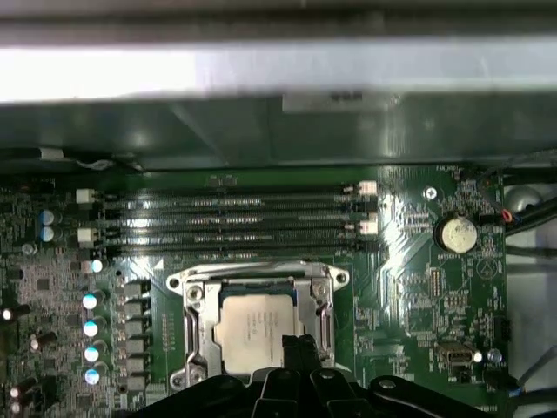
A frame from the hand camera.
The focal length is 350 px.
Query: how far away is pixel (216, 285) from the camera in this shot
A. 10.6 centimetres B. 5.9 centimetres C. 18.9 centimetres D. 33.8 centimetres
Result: C.
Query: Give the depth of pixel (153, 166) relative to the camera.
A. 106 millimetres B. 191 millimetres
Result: B.
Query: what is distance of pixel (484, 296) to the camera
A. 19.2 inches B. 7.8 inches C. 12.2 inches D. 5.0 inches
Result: B.
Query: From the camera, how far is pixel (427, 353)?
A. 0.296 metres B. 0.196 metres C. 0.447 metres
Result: B.
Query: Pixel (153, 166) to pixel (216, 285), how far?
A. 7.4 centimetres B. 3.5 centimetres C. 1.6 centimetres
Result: A.
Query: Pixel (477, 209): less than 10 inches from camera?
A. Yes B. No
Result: A.
